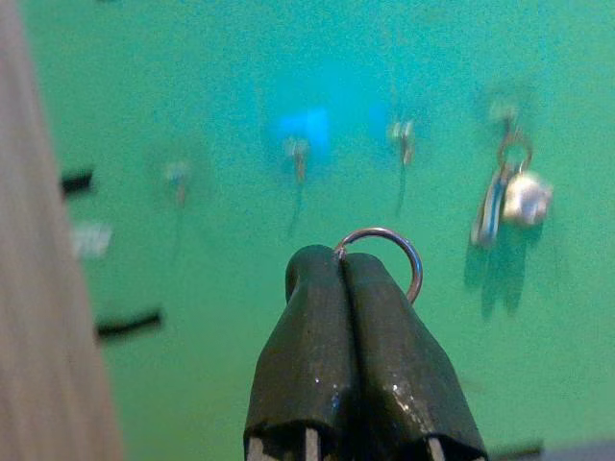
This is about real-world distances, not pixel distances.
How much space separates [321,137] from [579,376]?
0.305m

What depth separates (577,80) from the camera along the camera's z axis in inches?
12.36

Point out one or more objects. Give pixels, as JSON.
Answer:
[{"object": "thin metal key ring", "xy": [385, 253]}]

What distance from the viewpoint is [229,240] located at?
0.311 m

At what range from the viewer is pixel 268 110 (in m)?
0.303

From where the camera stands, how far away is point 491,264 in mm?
325

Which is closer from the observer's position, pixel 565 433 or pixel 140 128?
pixel 140 128

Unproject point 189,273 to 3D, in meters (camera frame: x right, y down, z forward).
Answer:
(-0.096, 0.035, 0.312)

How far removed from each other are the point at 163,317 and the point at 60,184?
12.9cm

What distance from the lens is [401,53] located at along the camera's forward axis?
0.305 metres

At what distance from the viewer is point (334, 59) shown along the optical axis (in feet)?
0.992

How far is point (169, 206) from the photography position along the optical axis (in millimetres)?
304

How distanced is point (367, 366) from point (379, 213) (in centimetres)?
26.2

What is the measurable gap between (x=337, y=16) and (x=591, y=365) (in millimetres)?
363

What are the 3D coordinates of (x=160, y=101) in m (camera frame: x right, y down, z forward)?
(-0.113, -0.097, 0.296)

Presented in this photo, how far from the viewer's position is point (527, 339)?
1.098ft

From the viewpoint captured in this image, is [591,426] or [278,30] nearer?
[278,30]
